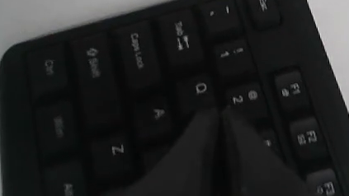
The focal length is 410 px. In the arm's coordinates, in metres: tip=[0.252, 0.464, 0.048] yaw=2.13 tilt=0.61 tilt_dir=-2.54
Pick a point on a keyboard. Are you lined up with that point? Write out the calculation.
Keyboard: at (137, 57)
Going straight down, the gripper lands at: (218, 155)
Offset right in the image ≈ -0.034 m
Offset up in the image ≈ 0.039 m
Image right, in the arm's axes = (cos(yaw), sin(yaw)) = (cos(2.13), sin(2.13)) = (-0.531, 0.848)
Image up, in the arm's axes = (-sin(yaw), cos(yaw)) = (-0.848, -0.531)
Move = offset right × image right + offset up × image up = -0.034 × (-0.531, 0.848) + 0.039 × (-0.848, -0.531) = (-0.015, -0.050) m
Goal = tip + move = (0.252, 0.464) + (-0.015, -0.050) = (0.237, 0.414) m
Distance to move = √((-0.015)² + (-0.050)²) = 0.052 m
Lined up (within 0.02 m)? 0.052 ≥ 0.02, so no
